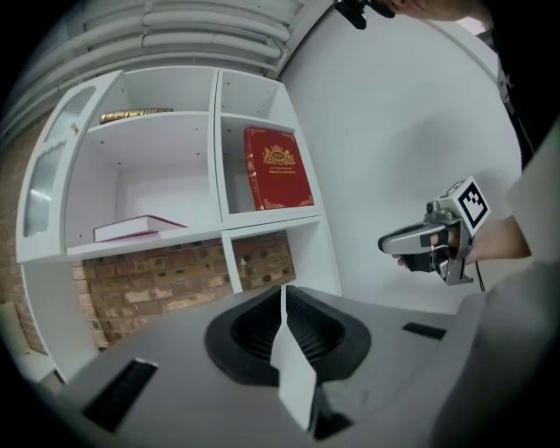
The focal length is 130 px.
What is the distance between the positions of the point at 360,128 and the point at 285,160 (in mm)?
463

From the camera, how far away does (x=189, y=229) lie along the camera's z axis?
0.758 feet

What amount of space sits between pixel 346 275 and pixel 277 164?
0.716 m

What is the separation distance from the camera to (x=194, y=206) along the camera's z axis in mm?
437

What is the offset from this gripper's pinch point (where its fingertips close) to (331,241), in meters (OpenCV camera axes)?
(0.143, 0.005, 0.287)

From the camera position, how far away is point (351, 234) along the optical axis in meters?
0.665

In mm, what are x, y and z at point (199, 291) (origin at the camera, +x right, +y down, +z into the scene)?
(-335, 281, 450)

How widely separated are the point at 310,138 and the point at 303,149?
1.638 feet

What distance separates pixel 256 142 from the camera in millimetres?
356

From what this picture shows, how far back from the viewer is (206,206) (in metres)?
0.456

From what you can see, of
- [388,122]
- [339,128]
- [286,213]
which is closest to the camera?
[286,213]

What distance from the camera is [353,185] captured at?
60.8 cm

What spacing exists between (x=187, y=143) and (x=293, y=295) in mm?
523

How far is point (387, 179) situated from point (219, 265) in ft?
2.614

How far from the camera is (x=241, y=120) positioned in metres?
0.329

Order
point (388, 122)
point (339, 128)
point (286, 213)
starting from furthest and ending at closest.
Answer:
point (339, 128), point (388, 122), point (286, 213)

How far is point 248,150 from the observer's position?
0.347 m

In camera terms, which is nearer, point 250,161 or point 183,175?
point 250,161

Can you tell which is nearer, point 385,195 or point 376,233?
point 385,195

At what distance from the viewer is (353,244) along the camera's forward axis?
66.4 cm

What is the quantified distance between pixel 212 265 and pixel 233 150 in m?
0.469

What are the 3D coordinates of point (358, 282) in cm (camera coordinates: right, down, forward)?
(42.7, 33.8, 65.2)

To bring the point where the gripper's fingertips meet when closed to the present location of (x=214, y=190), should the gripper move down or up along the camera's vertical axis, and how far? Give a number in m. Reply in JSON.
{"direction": "up", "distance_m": 0.123}

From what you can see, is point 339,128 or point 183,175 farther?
point 339,128

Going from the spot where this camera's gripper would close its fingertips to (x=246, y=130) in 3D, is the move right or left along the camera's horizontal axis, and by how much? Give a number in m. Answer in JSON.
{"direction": "left", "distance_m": 0.120}

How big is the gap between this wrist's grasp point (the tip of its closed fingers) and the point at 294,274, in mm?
596

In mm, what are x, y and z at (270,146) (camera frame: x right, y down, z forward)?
(-36, -235, 375)
